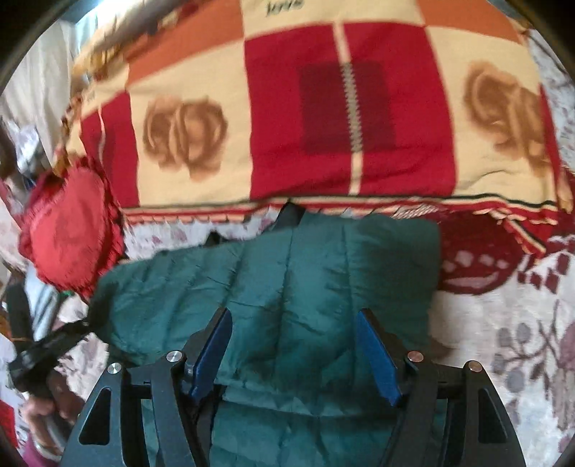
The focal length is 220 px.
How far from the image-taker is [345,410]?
13.3cm

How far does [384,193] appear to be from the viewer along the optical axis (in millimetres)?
259

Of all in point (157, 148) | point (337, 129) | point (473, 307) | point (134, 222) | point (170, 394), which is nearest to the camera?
point (170, 394)

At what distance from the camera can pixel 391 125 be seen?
22.1 cm

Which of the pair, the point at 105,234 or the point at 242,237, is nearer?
the point at 242,237

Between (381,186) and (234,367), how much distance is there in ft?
0.851

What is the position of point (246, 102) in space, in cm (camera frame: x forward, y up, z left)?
(25.7, 21.7, 6.1)

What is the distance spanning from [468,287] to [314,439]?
216 mm

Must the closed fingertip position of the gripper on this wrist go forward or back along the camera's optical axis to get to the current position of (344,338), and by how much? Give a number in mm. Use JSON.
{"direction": "forward", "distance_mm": 21}

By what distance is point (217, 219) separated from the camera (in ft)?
1.121

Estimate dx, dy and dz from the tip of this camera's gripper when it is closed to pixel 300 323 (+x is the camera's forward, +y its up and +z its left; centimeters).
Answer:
(3.4, -1.6, -0.7)

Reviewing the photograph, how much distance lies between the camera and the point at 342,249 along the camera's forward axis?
0.192 meters

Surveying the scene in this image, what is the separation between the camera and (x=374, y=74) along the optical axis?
0.200 metres

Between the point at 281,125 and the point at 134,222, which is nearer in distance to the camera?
the point at 281,125

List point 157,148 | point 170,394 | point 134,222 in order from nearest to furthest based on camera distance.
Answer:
point 170,394 → point 157,148 → point 134,222

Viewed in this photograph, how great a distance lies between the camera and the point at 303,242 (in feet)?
0.694

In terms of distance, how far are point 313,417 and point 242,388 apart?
6.8 centimetres

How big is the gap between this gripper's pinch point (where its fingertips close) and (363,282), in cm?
7.0

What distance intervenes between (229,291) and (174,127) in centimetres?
30.6

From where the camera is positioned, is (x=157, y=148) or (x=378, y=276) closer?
(x=378, y=276)

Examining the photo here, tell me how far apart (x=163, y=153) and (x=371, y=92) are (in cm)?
35.2

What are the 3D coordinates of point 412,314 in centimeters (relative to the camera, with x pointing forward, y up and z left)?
(15.0, -4.7, -9.6)

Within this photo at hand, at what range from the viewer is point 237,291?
0.196 meters

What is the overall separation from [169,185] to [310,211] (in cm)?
25.8

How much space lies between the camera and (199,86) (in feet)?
0.829

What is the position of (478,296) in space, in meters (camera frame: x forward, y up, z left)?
(0.172, -0.046, -0.203)

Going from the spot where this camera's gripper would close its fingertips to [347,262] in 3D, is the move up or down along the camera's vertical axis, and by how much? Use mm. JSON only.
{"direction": "up", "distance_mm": 30}
